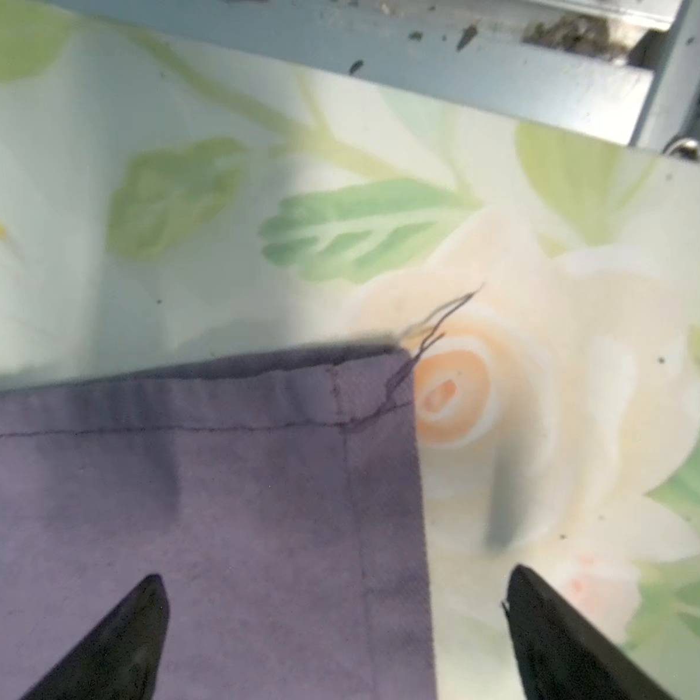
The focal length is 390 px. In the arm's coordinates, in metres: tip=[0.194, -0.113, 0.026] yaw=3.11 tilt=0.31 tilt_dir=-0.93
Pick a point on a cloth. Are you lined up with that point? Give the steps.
Cloth: at (232, 475)
Going straight down, the gripper lands at: (339, 540)
Gap right in the image ≈ -0.032 m
Gap up in the image ≈ 0.016 m
Image right, in the arm's axes = (cos(yaw), sin(yaw)) = (cos(3.11), sin(3.11)) = (-1.000, 0.032)
Image up, in the arm's axes = (-sin(yaw), cos(yaw)) = (-0.032, -1.000)
Move = gap right × image right + gap up × image up = -0.032 × (-1.000, 0.032) + 0.016 × (-0.032, -1.000) = (0.031, -0.017) m
Target = tip + move = (0.194, -0.113) + (0.031, -0.017) = (0.225, -0.130) m
Distance to move = √(0.031² + (-0.017)²) = 0.035 m
Lined up (within 0.02 m)? 0.035 ≥ 0.02, so no
